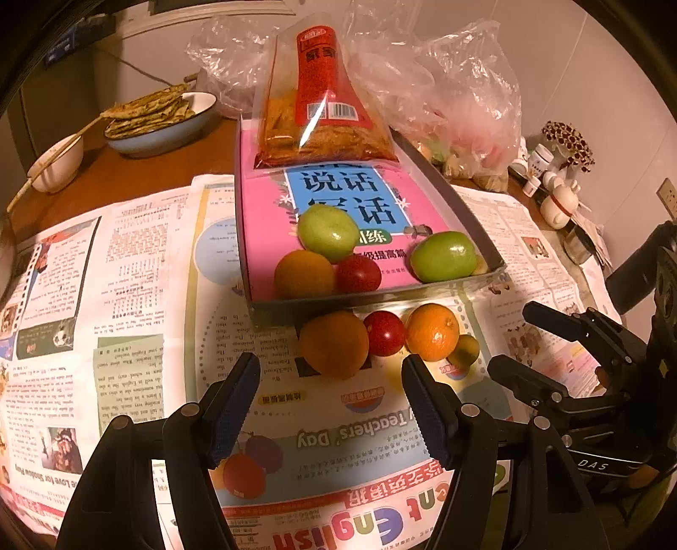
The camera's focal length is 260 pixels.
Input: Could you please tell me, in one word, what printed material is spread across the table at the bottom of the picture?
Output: Newspaper
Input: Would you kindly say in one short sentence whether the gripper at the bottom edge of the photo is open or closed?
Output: The gripper is open.
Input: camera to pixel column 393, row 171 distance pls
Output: 306 mm.
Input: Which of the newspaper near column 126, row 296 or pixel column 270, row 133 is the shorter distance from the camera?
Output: The newspaper near column 126, row 296.
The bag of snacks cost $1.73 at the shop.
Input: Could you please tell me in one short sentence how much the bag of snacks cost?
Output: The bag of snacks cost $1.73.
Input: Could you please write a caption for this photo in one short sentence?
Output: Colorful round fruits sit in and in front of a shallow tray, with black gripper fingers nearby.
